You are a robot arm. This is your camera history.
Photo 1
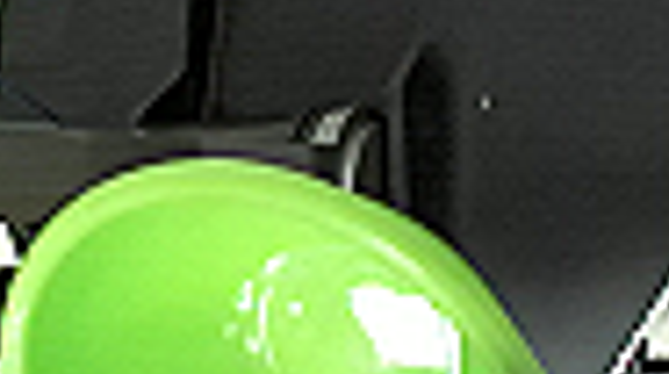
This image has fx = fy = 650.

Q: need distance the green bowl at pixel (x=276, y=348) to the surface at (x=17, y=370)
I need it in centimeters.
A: 5.8 cm
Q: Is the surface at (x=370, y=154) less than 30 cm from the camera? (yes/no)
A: no
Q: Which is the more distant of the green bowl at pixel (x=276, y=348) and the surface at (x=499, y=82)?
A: the surface at (x=499, y=82)
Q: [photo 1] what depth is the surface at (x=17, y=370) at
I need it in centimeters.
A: 15.3 cm
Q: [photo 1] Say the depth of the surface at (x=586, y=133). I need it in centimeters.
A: 38.2 cm
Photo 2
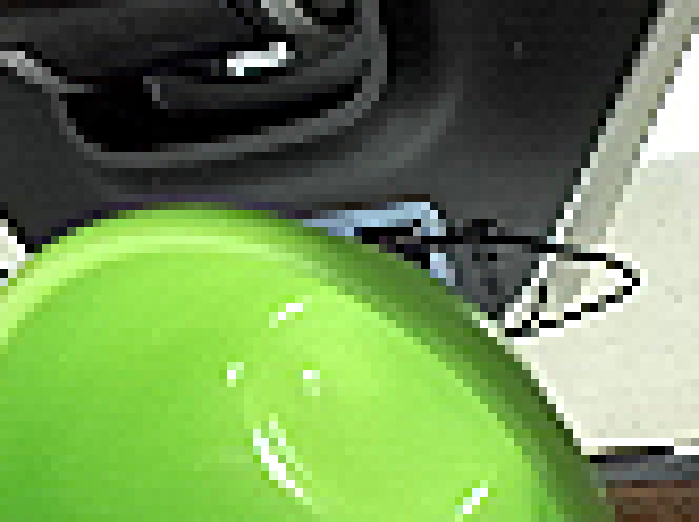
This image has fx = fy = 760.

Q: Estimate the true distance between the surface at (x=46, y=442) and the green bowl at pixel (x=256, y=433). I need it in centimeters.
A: 4.3 cm
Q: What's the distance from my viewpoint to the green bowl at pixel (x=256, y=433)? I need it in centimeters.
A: 18.2 cm
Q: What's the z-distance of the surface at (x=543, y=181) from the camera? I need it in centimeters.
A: 37.6 cm
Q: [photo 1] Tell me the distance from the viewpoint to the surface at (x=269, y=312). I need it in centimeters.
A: 17.2 cm
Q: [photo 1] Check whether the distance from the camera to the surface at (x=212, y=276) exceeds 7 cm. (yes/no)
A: yes
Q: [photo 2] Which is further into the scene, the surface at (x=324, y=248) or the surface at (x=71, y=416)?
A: the surface at (x=71, y=416)
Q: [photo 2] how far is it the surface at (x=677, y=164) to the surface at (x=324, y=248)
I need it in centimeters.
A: 63.3 cm
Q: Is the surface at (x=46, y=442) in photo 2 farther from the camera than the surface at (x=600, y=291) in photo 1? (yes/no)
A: no
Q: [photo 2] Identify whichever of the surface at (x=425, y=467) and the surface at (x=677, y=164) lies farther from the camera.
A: the surface at (x=677, y=164)
